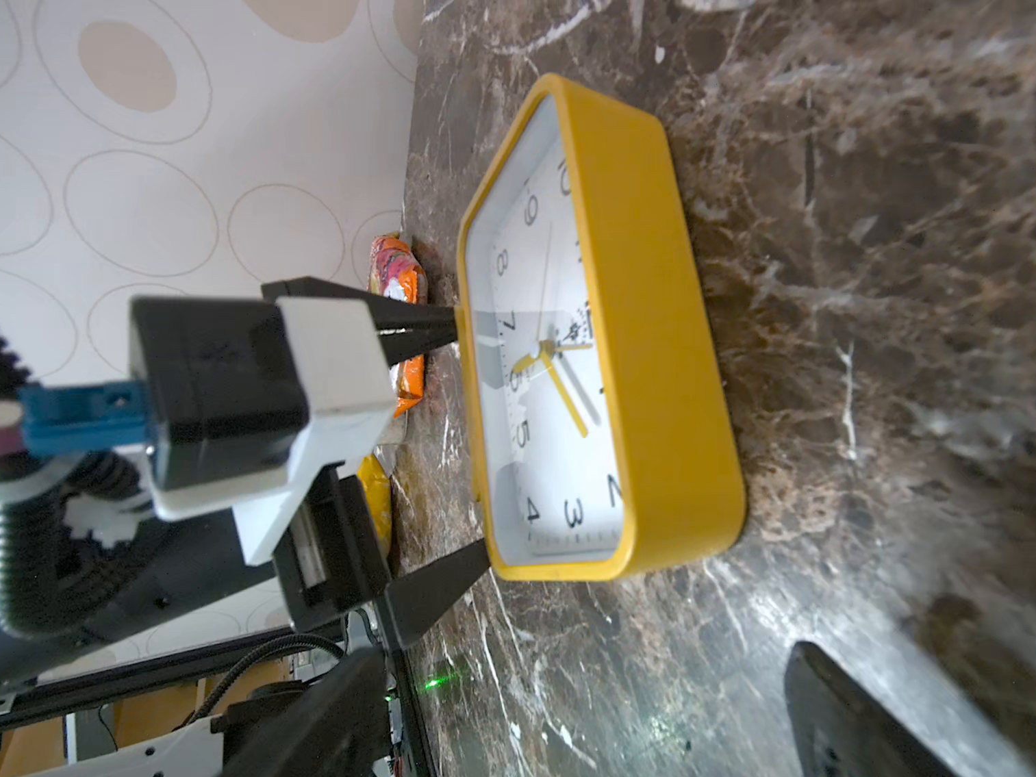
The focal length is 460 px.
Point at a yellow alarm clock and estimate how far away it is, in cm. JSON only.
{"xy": [574, 517], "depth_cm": 15.5}
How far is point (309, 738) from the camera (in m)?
0.071
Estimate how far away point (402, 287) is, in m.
0.369
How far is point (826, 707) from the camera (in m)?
0.079
